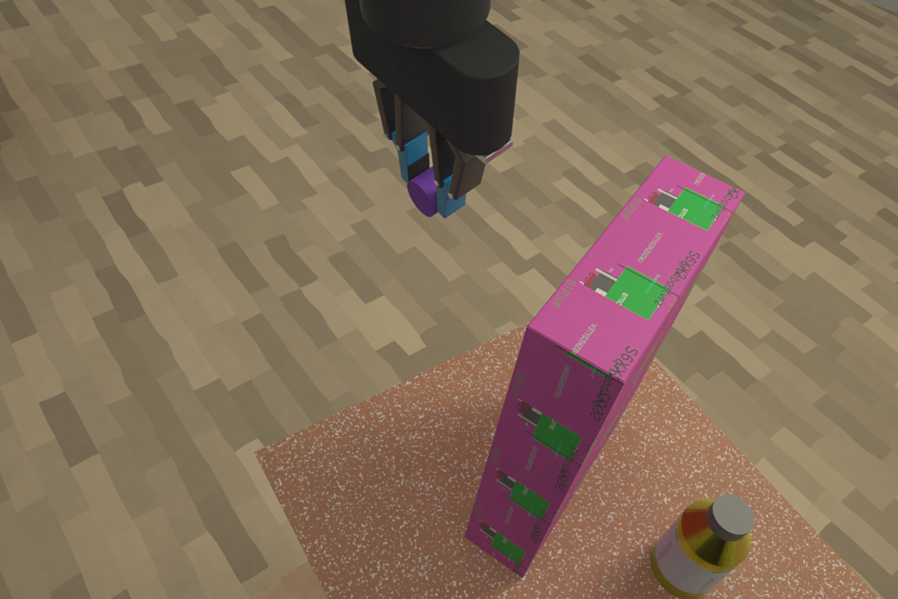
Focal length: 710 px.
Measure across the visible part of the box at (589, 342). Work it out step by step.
True span ≈ 33.4 cm
Edges: (477, 545), (688, 165)
Span in the image = √((688 - 477)² + (545 - 165)²) = 435 px
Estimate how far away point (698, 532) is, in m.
0.521
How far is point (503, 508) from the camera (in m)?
0.515
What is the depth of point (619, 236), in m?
0.419
